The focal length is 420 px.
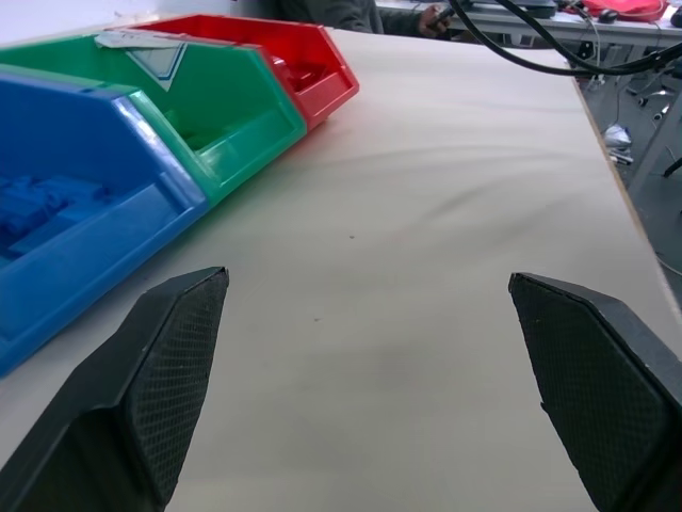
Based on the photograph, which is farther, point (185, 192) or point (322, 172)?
point (322, 172)

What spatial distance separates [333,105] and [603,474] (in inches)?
12.42

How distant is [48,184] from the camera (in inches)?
8.77

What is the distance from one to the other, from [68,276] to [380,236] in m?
0.149

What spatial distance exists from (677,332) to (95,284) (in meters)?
0.241

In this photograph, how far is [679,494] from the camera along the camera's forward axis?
0.181ft

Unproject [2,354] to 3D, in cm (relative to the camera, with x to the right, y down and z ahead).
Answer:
(-10.7, 3.1, 13.1)

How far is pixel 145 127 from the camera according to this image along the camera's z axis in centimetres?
19.6

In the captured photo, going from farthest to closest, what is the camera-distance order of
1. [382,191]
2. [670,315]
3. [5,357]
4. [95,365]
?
[382,191], [670,315], [5,357], [95,365]

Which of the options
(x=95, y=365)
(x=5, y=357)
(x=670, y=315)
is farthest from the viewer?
(x=670, y=315)

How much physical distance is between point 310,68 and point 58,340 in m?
0.301

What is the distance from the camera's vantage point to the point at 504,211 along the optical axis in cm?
26.0

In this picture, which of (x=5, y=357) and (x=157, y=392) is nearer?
(x=157, y=392)

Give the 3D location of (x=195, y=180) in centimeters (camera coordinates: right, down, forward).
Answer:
(-7.1, -3.8, 20.6)

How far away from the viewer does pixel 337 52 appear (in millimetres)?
369

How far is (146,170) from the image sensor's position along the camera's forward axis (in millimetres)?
198

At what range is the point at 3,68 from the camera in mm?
215

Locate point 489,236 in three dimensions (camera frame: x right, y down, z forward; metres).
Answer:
(0.084, -0.012, 0.237)

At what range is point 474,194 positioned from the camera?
0.908 ft

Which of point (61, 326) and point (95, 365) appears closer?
point (95, 365)

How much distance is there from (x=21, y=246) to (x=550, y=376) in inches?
8.99

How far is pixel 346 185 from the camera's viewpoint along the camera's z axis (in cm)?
28.3
